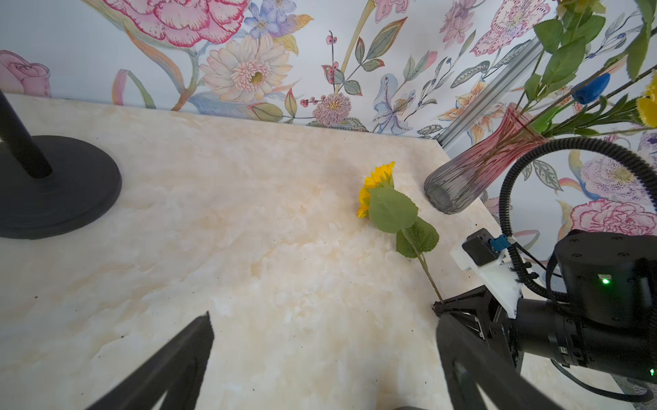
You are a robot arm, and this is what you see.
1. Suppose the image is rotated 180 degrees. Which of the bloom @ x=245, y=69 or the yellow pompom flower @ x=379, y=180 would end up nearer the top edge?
the yellow pompom flower
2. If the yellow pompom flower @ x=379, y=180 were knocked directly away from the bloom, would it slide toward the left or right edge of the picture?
right
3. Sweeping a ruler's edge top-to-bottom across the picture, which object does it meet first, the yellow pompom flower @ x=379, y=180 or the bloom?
the bloom
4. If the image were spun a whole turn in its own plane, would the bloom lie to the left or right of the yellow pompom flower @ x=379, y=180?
left
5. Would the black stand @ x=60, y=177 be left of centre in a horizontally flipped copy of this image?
no
